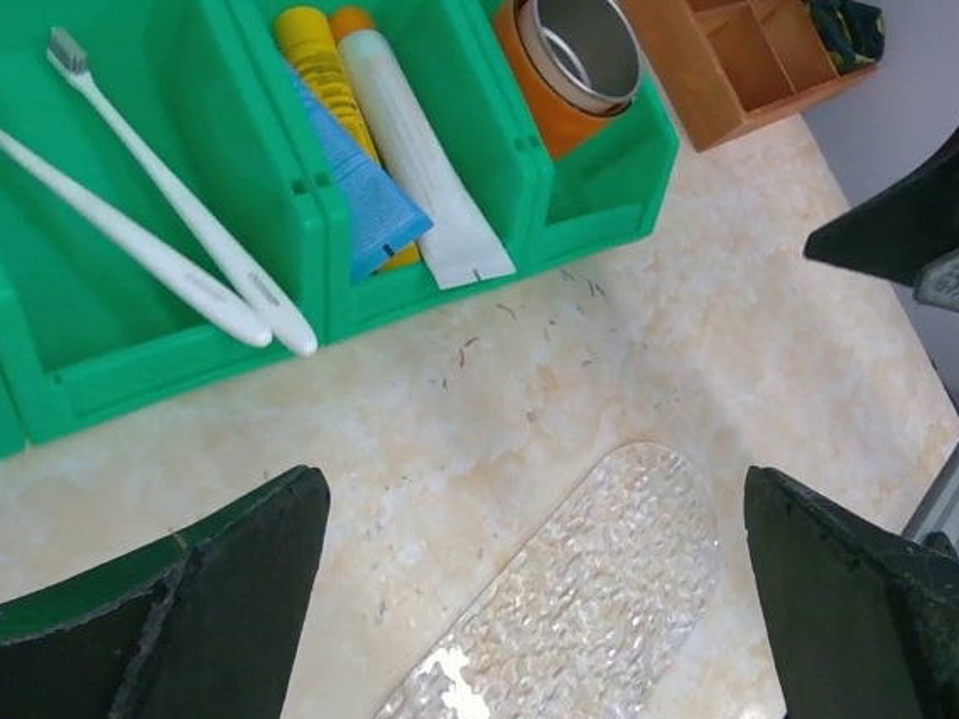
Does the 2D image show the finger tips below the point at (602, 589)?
No.
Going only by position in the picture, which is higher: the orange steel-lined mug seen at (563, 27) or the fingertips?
The orange steel-lined mug seen at (563, 27) is higher in the picture.
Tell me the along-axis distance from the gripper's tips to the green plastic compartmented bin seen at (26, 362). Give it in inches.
3.2 inches from the fingertips.
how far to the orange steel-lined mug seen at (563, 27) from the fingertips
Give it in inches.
Around 13.3 inches, I'd say.
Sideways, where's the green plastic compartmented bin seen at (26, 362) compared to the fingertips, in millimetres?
169 millimetres to the left, approximately.
